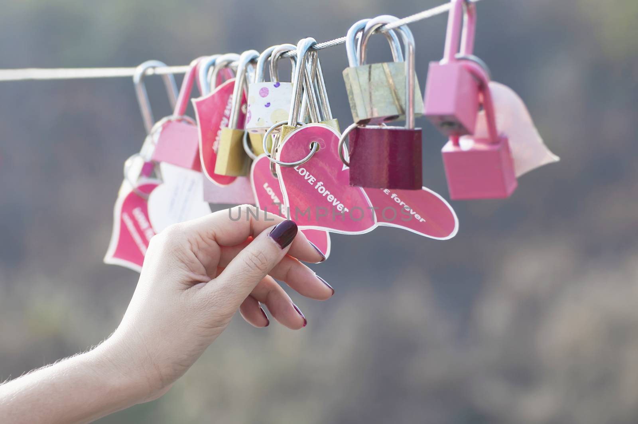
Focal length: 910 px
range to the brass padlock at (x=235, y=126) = 58.9 centimeters
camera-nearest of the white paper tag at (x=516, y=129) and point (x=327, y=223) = the white paper tag at (x=516, y=129)
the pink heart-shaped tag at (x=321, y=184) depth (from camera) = 52.6 centimeters
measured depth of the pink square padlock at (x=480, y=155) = 44.4 centimeters
